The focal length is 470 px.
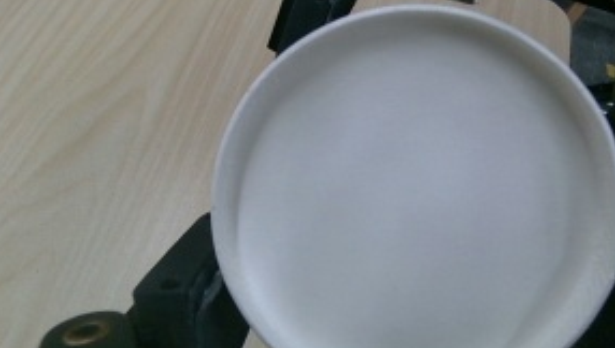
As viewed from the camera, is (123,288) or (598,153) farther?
(123,288)

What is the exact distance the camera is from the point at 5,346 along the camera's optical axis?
192 mm

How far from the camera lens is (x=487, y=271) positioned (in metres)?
0.07

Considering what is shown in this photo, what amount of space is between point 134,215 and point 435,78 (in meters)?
0.18

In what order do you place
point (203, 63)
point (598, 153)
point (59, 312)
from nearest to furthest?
point (598, 153) < point (59, 312) < point (203, 63)

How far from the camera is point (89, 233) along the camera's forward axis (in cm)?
21.8

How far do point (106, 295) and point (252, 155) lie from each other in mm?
156

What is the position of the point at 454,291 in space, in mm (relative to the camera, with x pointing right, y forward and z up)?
(24, 74, -19)

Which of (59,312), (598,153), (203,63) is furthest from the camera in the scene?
(203,63)

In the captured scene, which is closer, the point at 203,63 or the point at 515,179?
the point at 515,179

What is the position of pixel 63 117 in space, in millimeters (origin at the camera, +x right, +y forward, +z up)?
(-120, 248, 28)

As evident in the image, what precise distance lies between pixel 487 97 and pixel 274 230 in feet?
0.14

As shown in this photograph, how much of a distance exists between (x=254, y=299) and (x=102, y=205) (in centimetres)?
17.1

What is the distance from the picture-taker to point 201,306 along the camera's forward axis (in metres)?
0.07

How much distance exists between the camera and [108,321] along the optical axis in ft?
0.24

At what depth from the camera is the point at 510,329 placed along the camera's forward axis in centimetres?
7.1

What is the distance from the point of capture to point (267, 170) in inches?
3.13

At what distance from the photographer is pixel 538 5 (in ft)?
1.10

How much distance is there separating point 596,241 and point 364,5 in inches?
10.72

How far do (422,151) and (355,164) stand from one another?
1.1cm

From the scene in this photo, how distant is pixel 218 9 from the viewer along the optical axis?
298mm

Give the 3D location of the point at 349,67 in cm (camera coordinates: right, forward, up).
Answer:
(0.7, 7.5, 1.7)

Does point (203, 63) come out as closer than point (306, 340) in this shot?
No
